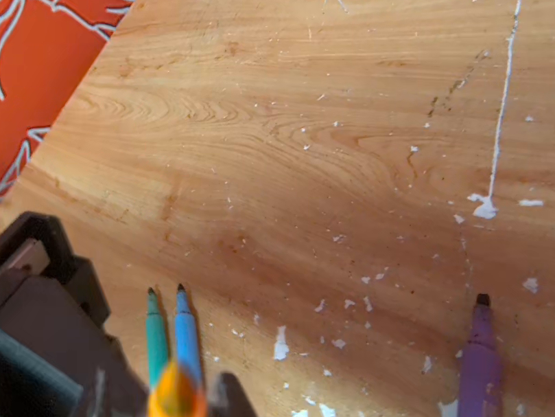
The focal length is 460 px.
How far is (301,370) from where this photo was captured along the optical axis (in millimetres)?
303

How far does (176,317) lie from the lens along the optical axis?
0.34 meters

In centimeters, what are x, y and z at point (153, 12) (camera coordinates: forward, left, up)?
(63.0, 18.2, 27.0)

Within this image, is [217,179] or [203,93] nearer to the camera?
[217,179]

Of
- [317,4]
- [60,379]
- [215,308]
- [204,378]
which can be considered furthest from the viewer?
[317,4]

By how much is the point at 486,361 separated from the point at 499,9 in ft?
0.75

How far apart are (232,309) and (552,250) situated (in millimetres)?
185

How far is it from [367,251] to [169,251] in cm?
16.6

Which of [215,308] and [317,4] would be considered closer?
[215,308]

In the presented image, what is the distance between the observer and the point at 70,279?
150mm

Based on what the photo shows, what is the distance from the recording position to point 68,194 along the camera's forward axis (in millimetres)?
514

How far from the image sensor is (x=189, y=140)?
454 mm

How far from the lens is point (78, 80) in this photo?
690 millimetres

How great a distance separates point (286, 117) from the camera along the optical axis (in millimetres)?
407

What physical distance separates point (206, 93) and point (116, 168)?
0.13m

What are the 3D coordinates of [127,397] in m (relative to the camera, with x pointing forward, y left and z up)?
(0.109, 0.036, -0.041)

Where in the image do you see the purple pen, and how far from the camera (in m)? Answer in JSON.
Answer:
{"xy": [477, 414], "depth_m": 0.249}

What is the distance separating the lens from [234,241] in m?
0.37
